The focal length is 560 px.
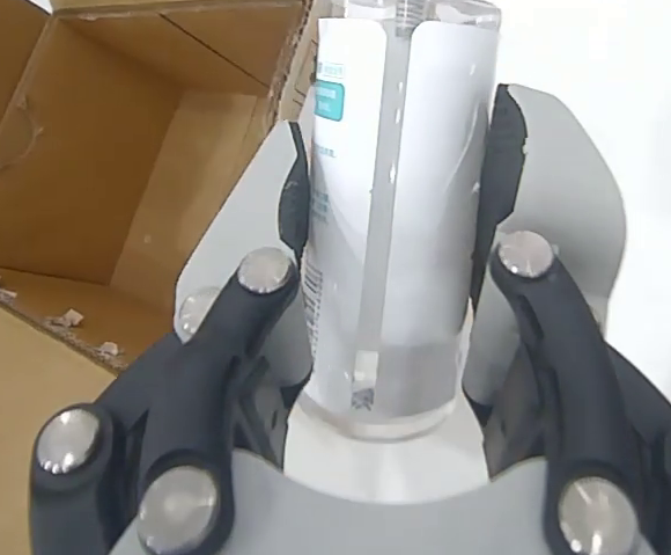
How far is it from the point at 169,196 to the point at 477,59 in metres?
0.528

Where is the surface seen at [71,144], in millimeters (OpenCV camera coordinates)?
(-248, -122, 524)

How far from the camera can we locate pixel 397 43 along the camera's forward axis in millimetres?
96

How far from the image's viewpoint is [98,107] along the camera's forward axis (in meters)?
0.534

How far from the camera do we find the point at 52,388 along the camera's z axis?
349 mm

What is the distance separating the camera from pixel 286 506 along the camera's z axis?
69 millimetres

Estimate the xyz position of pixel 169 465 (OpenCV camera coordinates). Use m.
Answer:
(-0.019, 0.021, 0.072)

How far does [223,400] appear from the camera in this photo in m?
0.078

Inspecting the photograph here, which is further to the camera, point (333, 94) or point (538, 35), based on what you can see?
point (538, 35)

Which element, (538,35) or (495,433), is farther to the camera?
(538,35)

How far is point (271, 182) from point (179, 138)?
0.523 m

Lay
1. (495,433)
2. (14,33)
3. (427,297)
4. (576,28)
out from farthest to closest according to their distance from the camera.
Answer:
(14,33)
(576,28)
(427,297)
(495,433)

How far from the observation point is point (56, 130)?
512mm

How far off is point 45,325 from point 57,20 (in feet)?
0.884

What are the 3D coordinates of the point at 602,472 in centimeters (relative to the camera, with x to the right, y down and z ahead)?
(3.0, 2.2, 6.6)

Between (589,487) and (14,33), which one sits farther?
(14,33)

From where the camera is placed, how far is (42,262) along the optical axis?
0.528 metres

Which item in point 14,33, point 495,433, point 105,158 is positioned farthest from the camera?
point 105,158

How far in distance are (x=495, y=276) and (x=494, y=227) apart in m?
0.020

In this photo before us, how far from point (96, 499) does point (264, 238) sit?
4.3 cm

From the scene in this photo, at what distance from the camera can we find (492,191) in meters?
0.105

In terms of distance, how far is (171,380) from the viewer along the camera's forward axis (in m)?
0.081
